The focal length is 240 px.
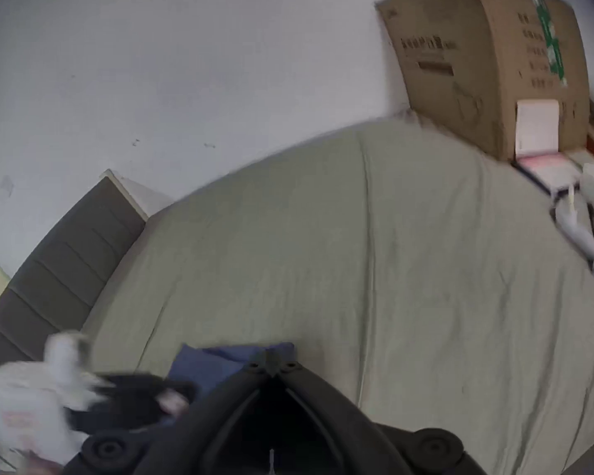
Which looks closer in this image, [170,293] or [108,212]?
[170,293]

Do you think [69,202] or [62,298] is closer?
[62,298]

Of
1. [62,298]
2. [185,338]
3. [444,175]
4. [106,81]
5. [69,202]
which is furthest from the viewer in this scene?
[69,202]

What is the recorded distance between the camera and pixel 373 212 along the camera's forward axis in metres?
0.491

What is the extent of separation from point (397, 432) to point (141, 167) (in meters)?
1.357

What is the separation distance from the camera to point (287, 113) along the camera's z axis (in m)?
0.942

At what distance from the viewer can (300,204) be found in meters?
0.619

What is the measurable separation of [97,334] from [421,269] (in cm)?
91.7

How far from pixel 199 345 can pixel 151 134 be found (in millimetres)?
1028

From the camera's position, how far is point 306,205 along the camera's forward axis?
0.603 meters

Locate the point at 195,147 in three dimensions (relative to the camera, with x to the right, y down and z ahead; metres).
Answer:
(-0.471, -0.436, 1.002)

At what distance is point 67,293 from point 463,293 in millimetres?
1199

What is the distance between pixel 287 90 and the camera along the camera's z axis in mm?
877

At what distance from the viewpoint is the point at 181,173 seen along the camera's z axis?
107.5 centimetres

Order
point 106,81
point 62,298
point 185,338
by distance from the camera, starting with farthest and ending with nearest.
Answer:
point 106,81 → point 62,298 → point 185,338

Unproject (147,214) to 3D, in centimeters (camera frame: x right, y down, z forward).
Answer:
(-87.5, -15.3, 120.5)

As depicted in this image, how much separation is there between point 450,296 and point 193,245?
2.245ft

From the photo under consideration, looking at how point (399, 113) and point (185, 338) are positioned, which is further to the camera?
point (399, 113)

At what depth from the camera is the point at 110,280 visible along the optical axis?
0.798 metres

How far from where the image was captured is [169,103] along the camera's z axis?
847 millimetres

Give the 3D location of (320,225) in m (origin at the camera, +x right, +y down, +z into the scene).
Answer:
(0.052, -0.026, 0.521)

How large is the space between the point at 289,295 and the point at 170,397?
27.3 cm

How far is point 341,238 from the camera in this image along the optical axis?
1.532 feet
